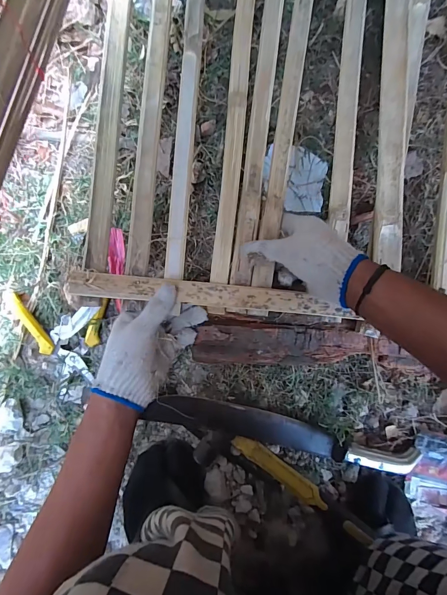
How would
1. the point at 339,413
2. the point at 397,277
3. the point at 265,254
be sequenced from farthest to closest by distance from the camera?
the point at 339,413
the point at 265,254
the point at 397,277

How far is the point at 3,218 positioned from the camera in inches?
18.48

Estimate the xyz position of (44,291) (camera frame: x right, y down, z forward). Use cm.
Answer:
(-24.3, -0.9, 46.3)

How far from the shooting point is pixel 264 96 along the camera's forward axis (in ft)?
1.455

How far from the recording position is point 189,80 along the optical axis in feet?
1.384

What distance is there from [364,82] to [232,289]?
35.9cm

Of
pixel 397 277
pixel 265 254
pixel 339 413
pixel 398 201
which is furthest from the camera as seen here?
pixel 339 413

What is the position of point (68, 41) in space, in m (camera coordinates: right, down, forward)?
(-0.212, -0.350, 0.464)

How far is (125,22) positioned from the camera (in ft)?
1.362

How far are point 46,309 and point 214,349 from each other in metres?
0.236

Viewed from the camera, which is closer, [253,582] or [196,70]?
[196,70]

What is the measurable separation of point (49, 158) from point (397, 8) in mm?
509

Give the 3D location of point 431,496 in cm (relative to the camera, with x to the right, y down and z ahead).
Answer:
(29.7, 28.5, 50.5)

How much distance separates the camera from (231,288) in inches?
16.40

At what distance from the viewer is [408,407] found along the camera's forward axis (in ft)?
1.718

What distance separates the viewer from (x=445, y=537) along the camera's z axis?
51.6 cm

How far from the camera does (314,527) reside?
1.605ft

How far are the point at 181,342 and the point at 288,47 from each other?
0.408 meters

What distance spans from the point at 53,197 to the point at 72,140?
0.276 ft

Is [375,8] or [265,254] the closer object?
[265,254]

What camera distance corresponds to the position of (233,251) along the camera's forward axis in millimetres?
433

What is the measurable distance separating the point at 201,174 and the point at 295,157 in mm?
136

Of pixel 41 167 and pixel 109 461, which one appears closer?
pixel 109 461
